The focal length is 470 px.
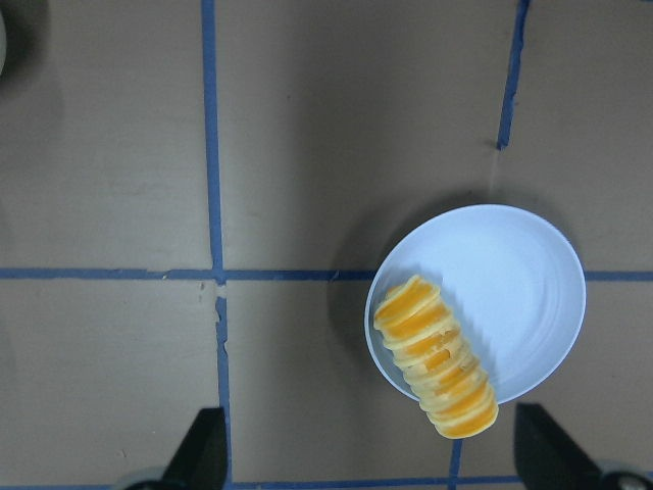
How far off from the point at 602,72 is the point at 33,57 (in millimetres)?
450

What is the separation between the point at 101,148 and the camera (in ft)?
1.25

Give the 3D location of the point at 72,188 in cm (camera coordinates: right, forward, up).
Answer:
(-21.4, 39.0, 4.6)

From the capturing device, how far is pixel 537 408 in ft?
0.45

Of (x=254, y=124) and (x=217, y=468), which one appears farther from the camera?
(x=254, y=124)

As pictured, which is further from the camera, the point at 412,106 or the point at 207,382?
the point at 207,382

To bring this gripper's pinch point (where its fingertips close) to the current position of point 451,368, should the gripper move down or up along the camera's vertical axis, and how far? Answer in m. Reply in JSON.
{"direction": "down", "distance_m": 0.047}

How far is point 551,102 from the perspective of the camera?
390 millimetres

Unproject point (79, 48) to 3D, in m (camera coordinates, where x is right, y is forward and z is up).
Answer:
(-0.192, 0.359, 0.149)

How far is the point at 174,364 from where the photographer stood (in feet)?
1.46

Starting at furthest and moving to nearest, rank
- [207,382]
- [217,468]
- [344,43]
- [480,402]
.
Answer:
[207,382] → [480,402] → [344,43] → [217,468]

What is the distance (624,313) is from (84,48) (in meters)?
0.53

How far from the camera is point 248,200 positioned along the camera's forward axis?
15.80 inches

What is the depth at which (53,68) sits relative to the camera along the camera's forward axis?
1.188ft

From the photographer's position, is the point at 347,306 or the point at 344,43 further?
the point at 347,306

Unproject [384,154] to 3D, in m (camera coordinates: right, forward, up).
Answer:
(0.044, 0.396, 0.075)

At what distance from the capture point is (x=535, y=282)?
43.2cm

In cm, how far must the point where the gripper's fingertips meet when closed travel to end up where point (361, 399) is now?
32.1

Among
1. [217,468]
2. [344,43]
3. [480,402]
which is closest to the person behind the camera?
[217,468]

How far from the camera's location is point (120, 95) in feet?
1.22

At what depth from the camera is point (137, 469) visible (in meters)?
0.48

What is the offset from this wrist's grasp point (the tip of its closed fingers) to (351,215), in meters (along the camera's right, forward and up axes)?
(0.006, 0.250, 0.083)

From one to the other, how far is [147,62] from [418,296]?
0.29 meters

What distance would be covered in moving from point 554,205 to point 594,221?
0.04 meters

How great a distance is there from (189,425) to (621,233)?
1.467 feet

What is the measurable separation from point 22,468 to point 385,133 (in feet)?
1.58

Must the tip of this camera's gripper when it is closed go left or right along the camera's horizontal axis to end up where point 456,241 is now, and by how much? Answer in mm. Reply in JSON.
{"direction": "right", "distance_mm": 99}
